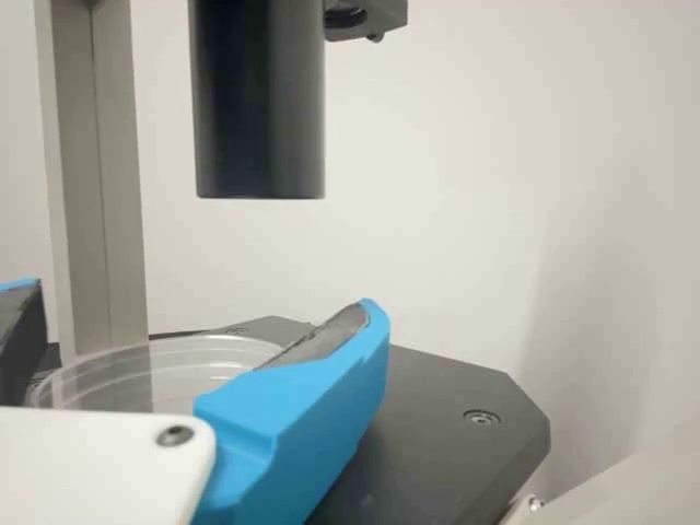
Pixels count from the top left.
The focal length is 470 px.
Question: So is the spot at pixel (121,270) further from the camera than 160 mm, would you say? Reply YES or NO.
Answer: YES.

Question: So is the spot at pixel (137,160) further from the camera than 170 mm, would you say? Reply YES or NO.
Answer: YES.

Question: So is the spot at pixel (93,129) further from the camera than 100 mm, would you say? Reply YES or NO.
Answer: YES.

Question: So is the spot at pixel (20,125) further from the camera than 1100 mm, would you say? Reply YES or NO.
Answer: NO.

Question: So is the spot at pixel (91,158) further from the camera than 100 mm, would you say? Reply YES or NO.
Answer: YES.

